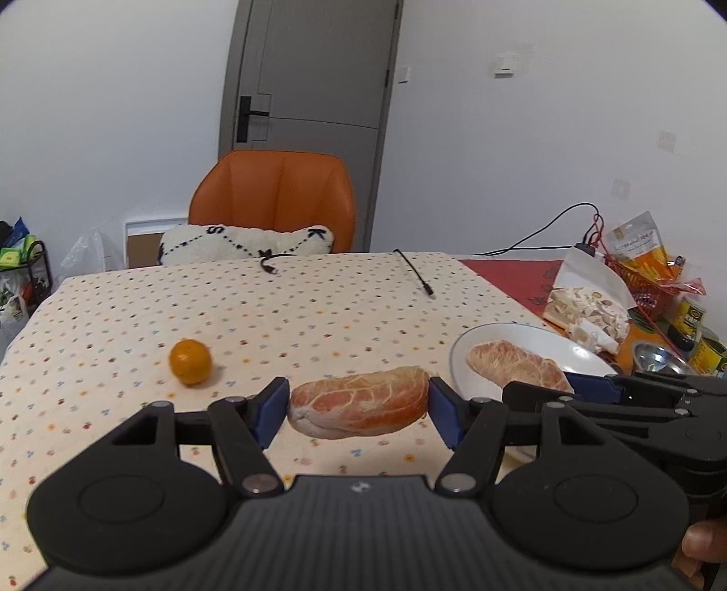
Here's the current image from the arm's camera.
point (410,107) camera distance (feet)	4.8
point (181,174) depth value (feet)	4.5
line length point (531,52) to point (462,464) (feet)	4.2
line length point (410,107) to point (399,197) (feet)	1.6
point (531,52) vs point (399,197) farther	point (399,197)
